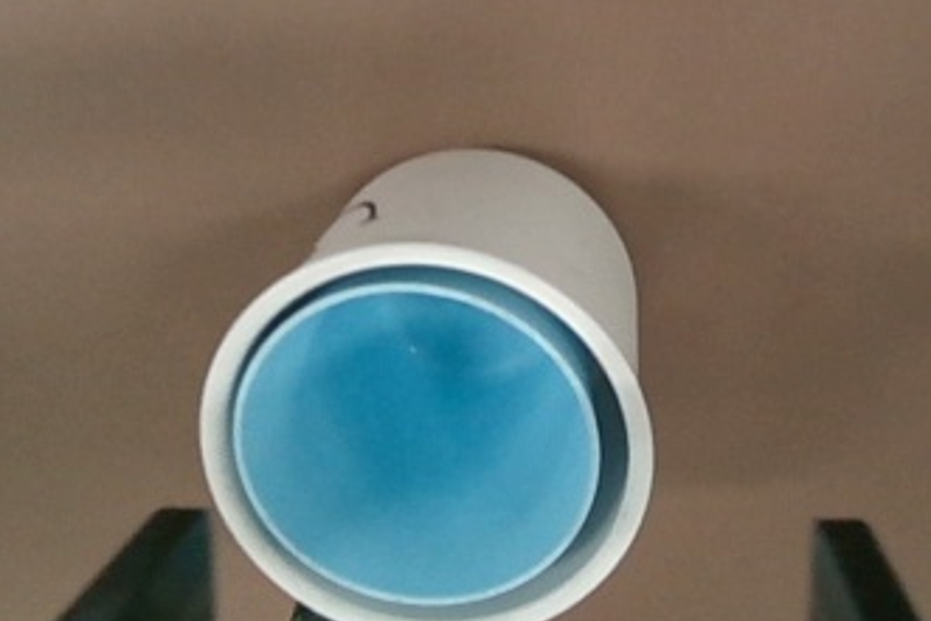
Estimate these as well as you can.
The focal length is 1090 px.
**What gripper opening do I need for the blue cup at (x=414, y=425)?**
It's about 0.074 m across.

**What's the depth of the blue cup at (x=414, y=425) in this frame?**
Its depth is about 0.219 m.

